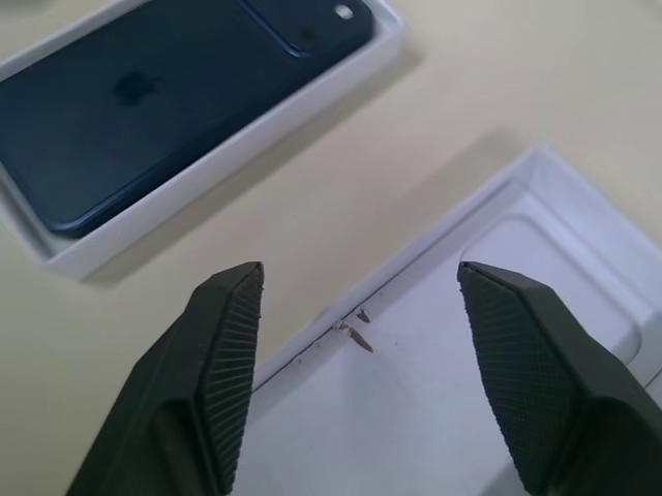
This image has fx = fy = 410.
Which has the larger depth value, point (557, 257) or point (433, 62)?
point (433, 62)
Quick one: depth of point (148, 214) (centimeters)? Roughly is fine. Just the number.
16
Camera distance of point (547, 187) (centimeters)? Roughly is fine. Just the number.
16
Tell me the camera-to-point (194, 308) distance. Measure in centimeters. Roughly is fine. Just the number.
7
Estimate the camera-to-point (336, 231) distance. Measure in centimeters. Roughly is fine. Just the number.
16
